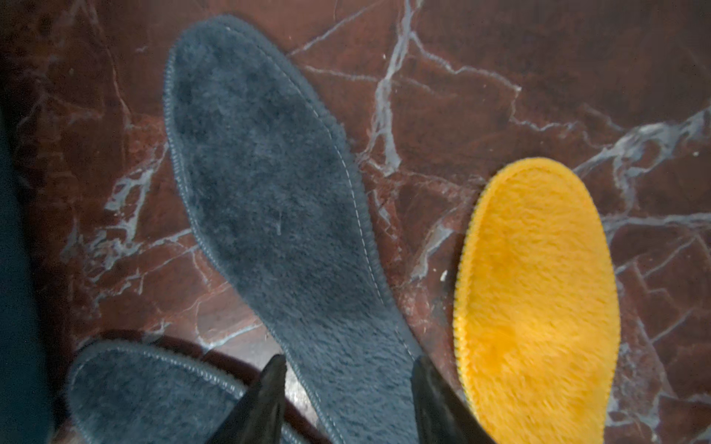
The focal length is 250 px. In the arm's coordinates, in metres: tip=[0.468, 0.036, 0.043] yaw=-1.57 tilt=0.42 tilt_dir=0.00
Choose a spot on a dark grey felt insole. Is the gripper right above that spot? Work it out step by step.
Dark grey felt insole: at (267, 174)
Spot straight below the gripper: (348, 331)
Gap right in the picture: about -0.039 m
Gap up in the picture: about 0.071 m
Picture right, in the arm's axes = (cos(yaw), sin(yaw)) = (cos(-1.57), sin(-1.57)) = (0.001, -1.000)
Picture up, in the arm's axes = (-sin(yaw), cos(yaw)) = (1.000, 0.001)
Move = gap right * picture right + gap up * picture up = -0.039 * (0.001, -1.000) + 0.071 * (1.000, 0.001) = (0.071, 0.039) m
New position = tip + move = (0.468, 0.036) + (0.071, 0.039) = (0.539, 0.075) m
Distance to move = sqrt(0.071^2 + 0.039^2) = 0.081 m
Lined up (within 0.02 m)? 0.081 >= 0.02, so no
